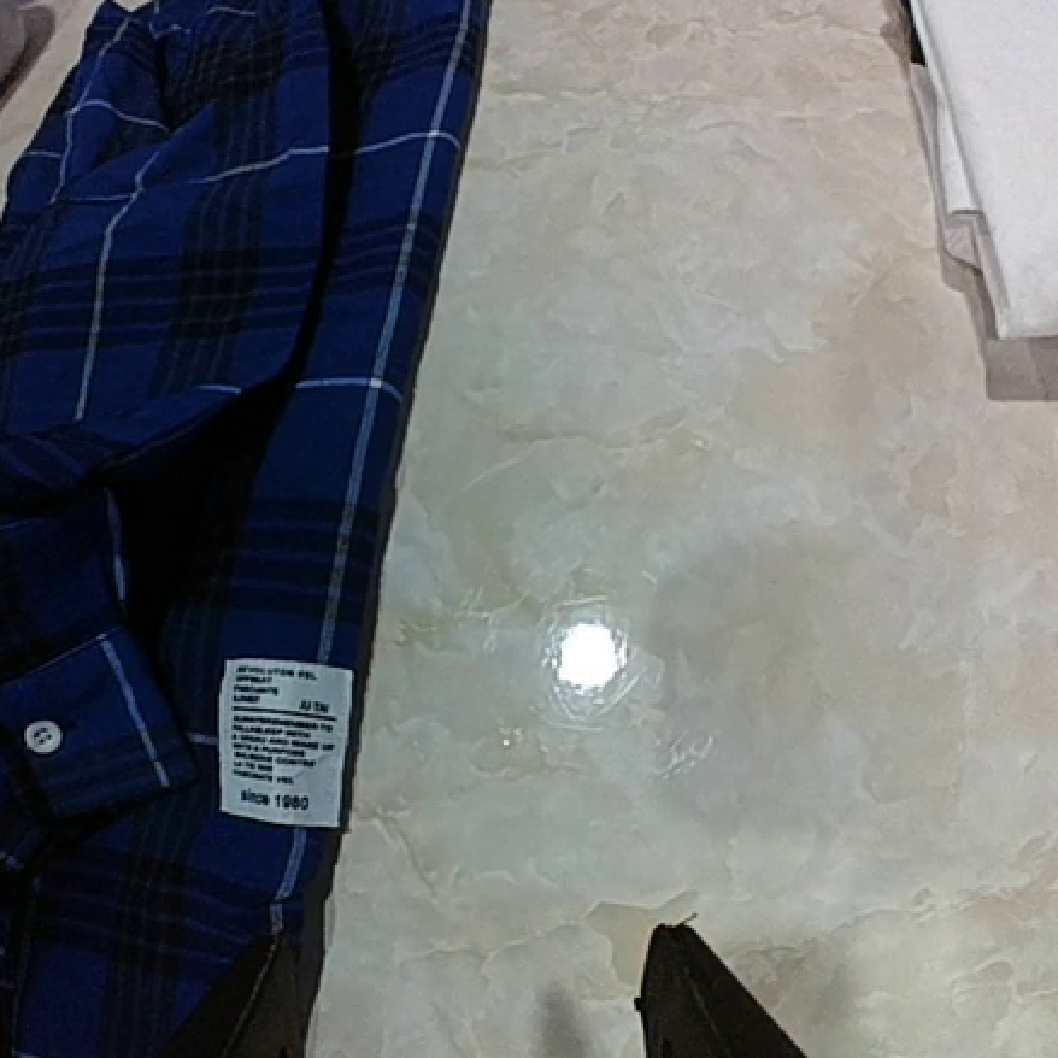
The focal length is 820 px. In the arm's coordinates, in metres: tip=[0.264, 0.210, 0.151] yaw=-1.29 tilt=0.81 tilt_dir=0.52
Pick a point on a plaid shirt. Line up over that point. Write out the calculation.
Plaid shirt: at (138, 492)
Where the gripper would land: (590, 891)
Error right in the picture ≈ -0.134 m
Error up in the picture ≈ 0.125 m
Picture right, in the arm's axes = (cos(yaw), sin(yaw)) = (cos(-1.29), sin(-1.29)) = (0.277, -0.961)
Picture up, in the arm's axes = (-sin(yaw), cos(yaw)) = (0.961, 0.277)
Move = error right * picture right + error up * picture up = -0.134 * (0.277, -0.961) + 0.125 * (0.961, 0.277) = (0.083, 0.163) m
Target = tip + move = (0.264, 0.210) + (0.083, 0.163) = (0.347, 0.373) m
Length of the move = sqrt(0.083^2 + 0.163^2) = 0.183 m
Already lined up (within 0.02 m)? 0.183 >= 0.02, so no
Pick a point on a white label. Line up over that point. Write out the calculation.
White label: at (283, 707)
Where the gripper would land: (590, 891)
Error right in the picture ≈ -0.087 m
Error up in the picture ≈ 0.057 m
Picture right, in the arm's axes = (cos(yaw), sin(yaw)) = (cos(-1.29), sin(-1.29)) = (0.277, -0.961)
Picture up, in the arm's axes = (-sin(yaw), cos(yaw)) = (0.961, 0.277)
Move = error right * picture right + error up * picture up = -0.087 * (0.277, -0.961) + 0.057 * (0.961, 0.277) = (0.031, 0.099) m
Target = tip + move = (0.264, 0.210) + (0.031, 0.099) = (0.295, 0.309) m
Length of the move = sqrt(0.031^2 + 0.099^2) = 0.104 m
Already lined up (within 0.02 m)? 0.104 >= 0.02, so no
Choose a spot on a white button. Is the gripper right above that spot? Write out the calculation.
White button: at (42, 738)
Where the gripper would land: (590, 891)
Error right in the picture ≈ -0.168 m
Error up in the picture ≈ 0.045 m
Picture right, in the arm's axes = (cos(yaw), sin(yaw)) = (cos(-1.29), sin(-1.29)) = (0.277, -0.961)
Picture up, in the arm's axes = (-sin(yaw), cos(yaw)) = (0.961, 0.277)
Move = error right * picture right + error up * picture up = -0.168 * (0.277, -0.961) + 0.045 * (0.961, 0.277) = (-0.003, 0.174) m
Target = tip + move = (0.264, 0.210) + (-0.003, 0.174) = (0.261, 0.384) m
Length of the move = sqrt((-0.003)^2 + 0.174^2) = 0.174 m
Lined up (within 0.02 m)? 0.174 >= 0.02, so no
